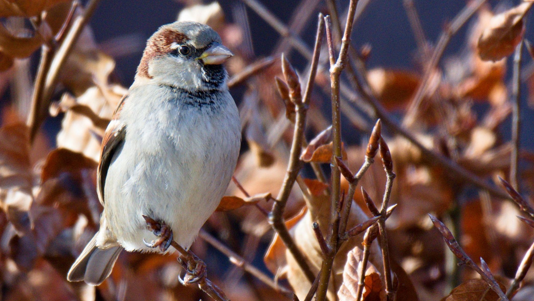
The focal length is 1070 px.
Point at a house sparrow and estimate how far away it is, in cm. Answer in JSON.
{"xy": [165, 151], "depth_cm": 51.1}
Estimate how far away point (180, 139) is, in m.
0.51
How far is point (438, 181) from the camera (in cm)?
62.5
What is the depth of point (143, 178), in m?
0.52
